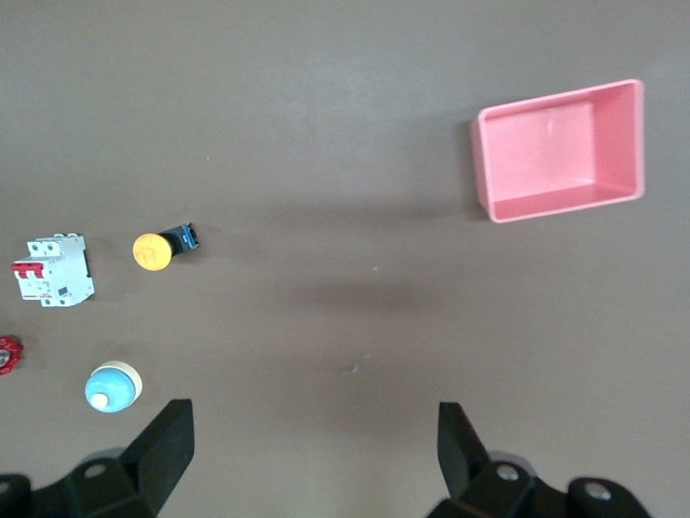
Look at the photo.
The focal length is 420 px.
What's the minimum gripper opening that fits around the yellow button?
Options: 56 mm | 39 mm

39 mm

